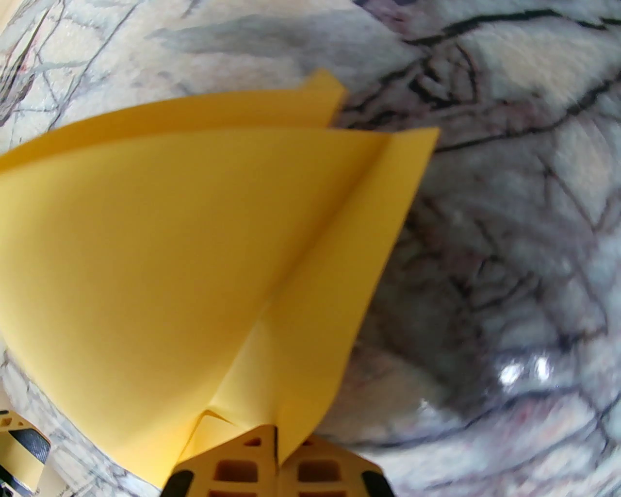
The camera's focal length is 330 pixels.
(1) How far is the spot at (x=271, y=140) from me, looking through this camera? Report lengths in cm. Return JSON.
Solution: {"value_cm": 6}
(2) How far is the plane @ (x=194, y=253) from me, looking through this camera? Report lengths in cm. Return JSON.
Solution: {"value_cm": 8}
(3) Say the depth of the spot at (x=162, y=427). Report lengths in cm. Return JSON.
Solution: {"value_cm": 10}
